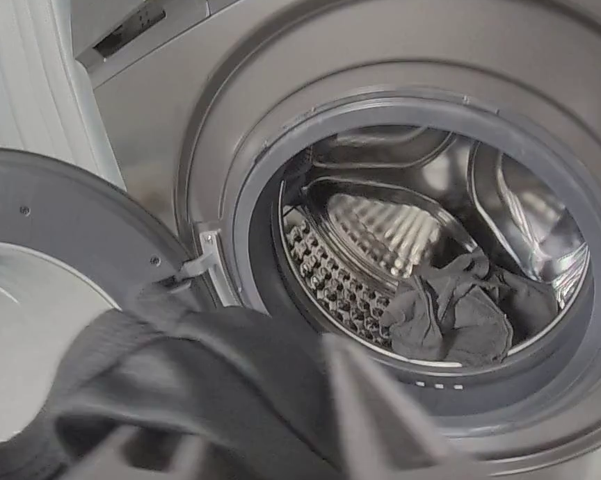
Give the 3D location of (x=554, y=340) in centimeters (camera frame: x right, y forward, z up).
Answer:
(22.8, 29.8, -10.2)

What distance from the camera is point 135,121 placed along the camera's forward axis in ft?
1.073

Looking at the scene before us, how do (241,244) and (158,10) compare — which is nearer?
(158,10)

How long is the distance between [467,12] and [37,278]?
0.391 meters

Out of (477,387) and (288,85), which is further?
(477,387)

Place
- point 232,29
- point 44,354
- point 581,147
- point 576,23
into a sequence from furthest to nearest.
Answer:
point 44,354 → point 232,29 → point 581,147 → point 576,23

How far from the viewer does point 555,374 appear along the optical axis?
258mm

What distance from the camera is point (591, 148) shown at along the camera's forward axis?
6.75 inches

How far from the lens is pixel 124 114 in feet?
1.090

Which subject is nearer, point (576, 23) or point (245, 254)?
point (576, 23)

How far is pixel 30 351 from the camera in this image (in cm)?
29.7

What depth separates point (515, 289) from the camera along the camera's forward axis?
440 mm

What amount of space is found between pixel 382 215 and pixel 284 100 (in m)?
0.371

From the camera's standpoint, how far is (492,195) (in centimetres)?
47.0

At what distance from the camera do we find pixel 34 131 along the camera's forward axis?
4.233ft

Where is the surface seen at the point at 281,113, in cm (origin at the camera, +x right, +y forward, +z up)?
(-1.4, 25.5, 9.3)

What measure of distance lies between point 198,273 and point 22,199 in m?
0.180

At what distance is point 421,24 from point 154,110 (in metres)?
0.246

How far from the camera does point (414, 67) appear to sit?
196 millimetres

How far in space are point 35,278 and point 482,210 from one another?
0.537m

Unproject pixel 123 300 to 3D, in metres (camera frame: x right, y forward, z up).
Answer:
(-0.163, 0.322, -0.063)

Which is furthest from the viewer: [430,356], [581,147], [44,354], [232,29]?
[430,356]

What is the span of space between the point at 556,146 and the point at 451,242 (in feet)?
1.198
